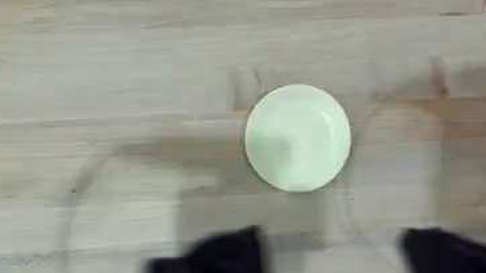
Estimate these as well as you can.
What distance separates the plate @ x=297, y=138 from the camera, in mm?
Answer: About 528 millimetres
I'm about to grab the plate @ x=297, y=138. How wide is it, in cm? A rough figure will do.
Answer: About 12 centimetres
